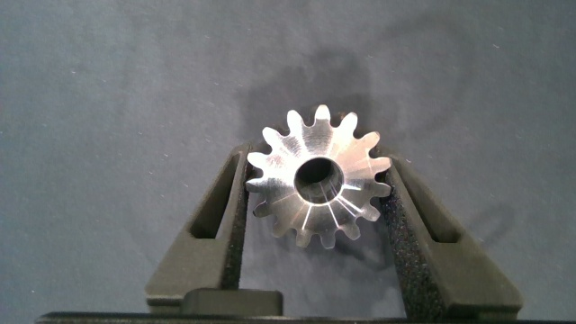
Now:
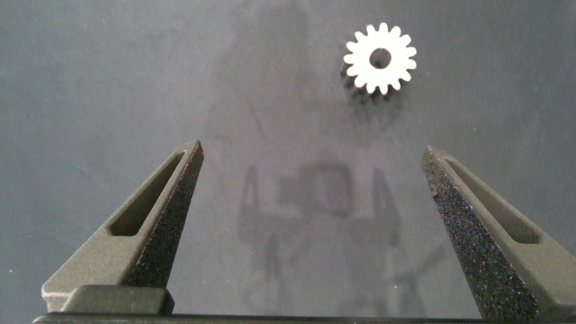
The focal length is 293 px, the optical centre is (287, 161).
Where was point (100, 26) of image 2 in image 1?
out of view
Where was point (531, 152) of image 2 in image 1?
[558, 265]
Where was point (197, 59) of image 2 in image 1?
[28, 170]
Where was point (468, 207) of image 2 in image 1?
on the gripper
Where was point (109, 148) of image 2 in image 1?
out of view
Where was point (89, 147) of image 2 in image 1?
out of view
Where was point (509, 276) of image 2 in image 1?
on the gripper
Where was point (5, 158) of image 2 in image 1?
out of view
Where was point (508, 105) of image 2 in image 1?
[529, 202]
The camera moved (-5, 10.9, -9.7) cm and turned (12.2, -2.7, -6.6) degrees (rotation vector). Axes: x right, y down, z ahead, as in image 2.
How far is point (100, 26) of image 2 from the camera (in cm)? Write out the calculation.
In image 1: out of view, so can't triangulate
Estimated depth ≈ 25.5 cm
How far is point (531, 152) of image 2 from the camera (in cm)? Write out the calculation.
In image 1: (558, 265)
Lens distortion: small
Without the rotation = (558, 265) rotated by (-12.2, 2.7, 6.6) degrees = (601, 389)
Shift in y = 389 − 152 = 237 px
Pixels from centre = 389 − 161 = 228 px
Depth = (focal length × move down − pixels from centre × move ahead) / shift = (293 × 10.9 − 228 × (-9.7)) / 237 = (3193.7 − (-2211.6)) / 237 = 5405.3 / 237 = 22.8 cm
